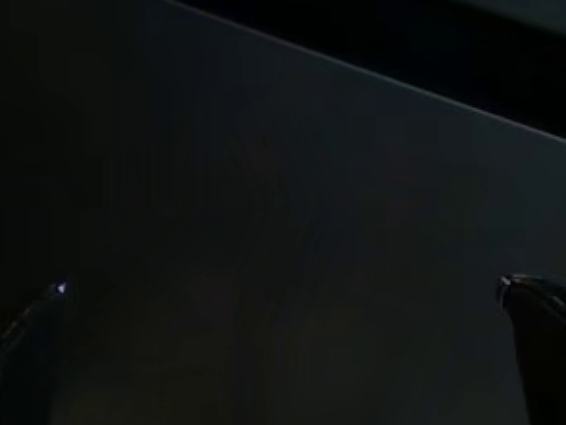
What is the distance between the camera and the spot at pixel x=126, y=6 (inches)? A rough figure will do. 16 inches
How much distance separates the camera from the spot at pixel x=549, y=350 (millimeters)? 99 millimeters
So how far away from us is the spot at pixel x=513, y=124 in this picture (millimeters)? 311 millimeters
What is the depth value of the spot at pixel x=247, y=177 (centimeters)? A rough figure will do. 40 centimeters
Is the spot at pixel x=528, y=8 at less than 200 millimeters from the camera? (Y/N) N
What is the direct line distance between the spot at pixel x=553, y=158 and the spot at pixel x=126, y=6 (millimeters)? 226 millimeters
